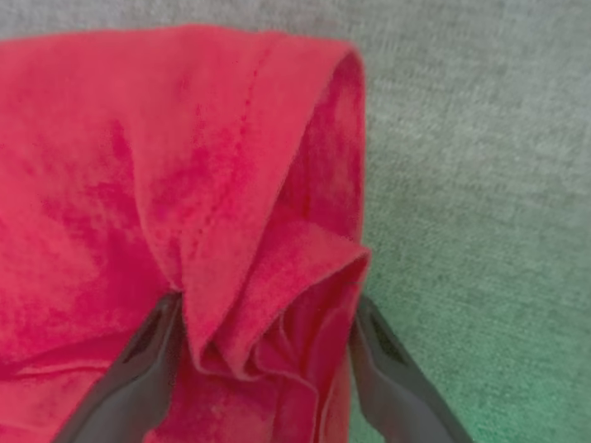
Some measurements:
* **the point at 269,12 camera range (centimeters):** 8.7
* **the point at 539,397 camera range (centimeters):** 8.7
* **the point at 503,437 depth estimate (centimeters):** 8.8
* **the point at 574,319 range from camera (centimeters):** 8.6
* **depth to the point at 389,291 (centimeters):** 8.8
* **the point at 473,329 distance to camera (centimeters):** 8.7
* **estimated depth of the point at 501,216 (centimeters):** 8.6
